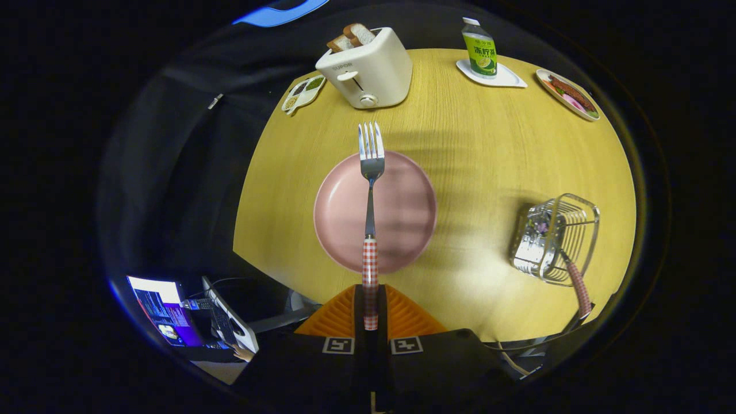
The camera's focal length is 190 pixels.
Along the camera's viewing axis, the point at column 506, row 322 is 6.9 inches out.
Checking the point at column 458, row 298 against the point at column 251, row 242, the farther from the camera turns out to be the point at column 251, row 242.
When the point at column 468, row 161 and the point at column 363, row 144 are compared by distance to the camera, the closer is the point at column 363, row 144.
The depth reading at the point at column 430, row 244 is 9.9 inches.
